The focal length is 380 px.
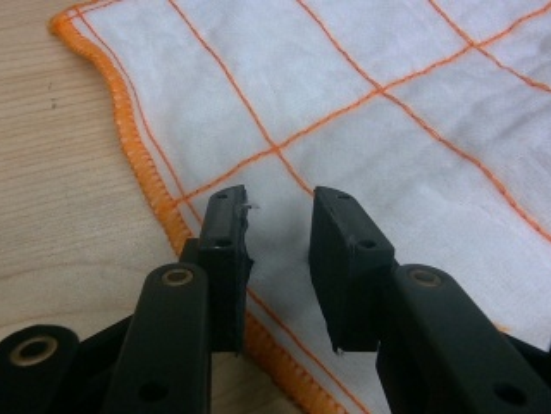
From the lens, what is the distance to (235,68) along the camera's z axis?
0.139m

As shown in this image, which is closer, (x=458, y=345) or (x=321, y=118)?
(x=458, y=345)

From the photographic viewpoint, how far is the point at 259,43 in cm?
14.4

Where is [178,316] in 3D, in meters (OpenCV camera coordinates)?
(-0.016, 0.018, 0.059)

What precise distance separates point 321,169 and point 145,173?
0.058 meters

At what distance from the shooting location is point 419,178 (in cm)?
12.8

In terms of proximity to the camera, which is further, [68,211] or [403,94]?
[403,94]

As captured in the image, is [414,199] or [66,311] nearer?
[66,311]

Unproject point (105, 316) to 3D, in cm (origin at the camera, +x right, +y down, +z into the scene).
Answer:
(-4.8, 3.1, 10.2)

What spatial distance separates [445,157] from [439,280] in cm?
7.3

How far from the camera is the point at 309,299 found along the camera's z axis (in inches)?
4.28

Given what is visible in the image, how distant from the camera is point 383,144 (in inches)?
5.17

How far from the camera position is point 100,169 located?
4.66 inches

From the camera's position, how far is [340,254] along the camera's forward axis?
78 mm

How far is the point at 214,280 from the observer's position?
7.4cm

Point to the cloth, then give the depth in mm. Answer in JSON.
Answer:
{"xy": [415, 104], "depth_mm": 139}

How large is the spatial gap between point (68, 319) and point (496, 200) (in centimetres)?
13.7

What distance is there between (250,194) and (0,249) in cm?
7.8
